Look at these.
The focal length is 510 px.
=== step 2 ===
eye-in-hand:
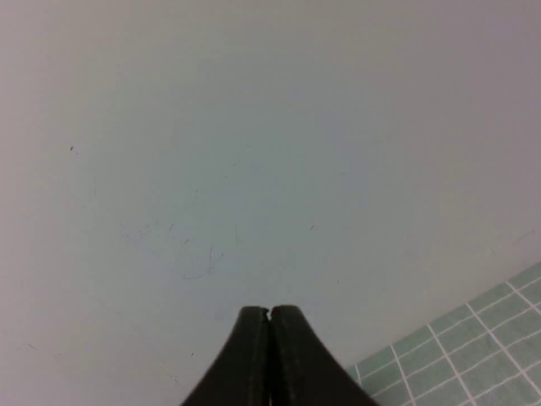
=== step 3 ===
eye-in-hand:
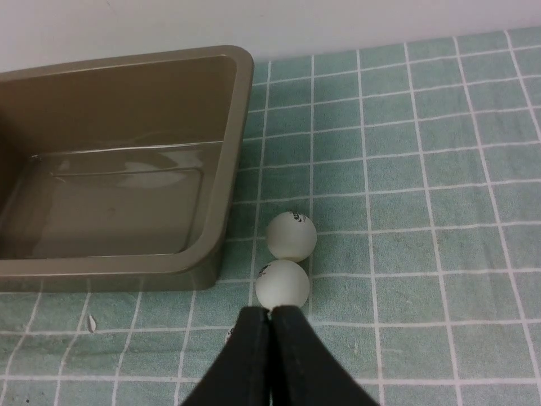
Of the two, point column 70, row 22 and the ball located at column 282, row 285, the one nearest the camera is the ball located at column 282, row 285.
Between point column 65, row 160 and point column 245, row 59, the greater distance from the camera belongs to point column 65, row 160.
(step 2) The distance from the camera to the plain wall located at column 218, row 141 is 57 centimeters.
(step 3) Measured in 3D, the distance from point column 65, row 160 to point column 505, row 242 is 44 centimeters.
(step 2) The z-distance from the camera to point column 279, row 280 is 60 centimeters.
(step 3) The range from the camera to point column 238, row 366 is 9 centimeters.
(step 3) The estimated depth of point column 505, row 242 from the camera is 39 centimeters.
